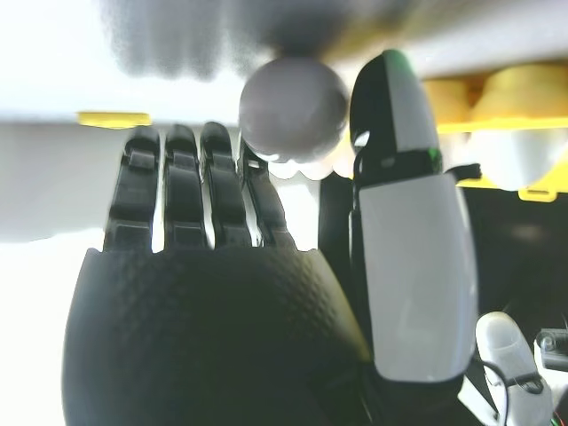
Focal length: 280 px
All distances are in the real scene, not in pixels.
Straight-line distance, the point at (502, 174) to the point at (422, 43): 3.1 inches.
The point at (541, 61) sits 4.5 inches from the camera.
The camera is separated from the point at (232, 106) by 8.5 inches.
In this photo, of the point at (542, 172) and the point at (422, 43), the one closer to the camera is the point at (422, 43).
